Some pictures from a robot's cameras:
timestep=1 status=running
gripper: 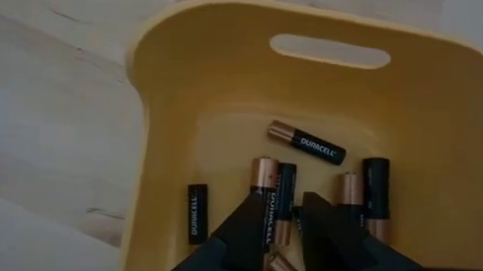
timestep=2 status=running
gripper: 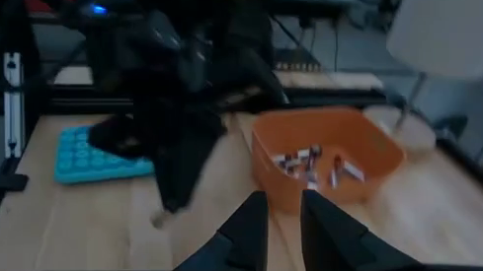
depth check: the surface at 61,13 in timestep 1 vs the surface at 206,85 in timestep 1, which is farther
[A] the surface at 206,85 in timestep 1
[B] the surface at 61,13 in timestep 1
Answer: [B]
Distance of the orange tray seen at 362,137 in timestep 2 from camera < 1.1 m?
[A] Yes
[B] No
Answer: [A]
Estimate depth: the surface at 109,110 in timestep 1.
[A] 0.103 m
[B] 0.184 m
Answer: [B]
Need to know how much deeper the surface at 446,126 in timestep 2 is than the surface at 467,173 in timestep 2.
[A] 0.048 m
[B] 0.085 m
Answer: [B]
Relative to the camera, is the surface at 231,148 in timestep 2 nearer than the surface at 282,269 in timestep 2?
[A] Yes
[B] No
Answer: [B]
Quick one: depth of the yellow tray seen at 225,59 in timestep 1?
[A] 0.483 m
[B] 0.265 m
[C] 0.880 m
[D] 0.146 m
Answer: [D]
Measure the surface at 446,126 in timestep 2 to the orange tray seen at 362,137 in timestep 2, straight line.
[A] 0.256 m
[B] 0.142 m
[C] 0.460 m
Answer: [A]
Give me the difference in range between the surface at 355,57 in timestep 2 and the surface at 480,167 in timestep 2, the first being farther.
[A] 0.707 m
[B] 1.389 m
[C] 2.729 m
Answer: [C]
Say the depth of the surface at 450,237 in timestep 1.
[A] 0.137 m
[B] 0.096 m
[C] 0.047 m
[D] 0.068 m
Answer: [A]
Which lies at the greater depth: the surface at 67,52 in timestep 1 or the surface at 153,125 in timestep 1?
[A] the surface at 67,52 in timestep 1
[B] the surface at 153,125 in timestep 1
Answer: [A]
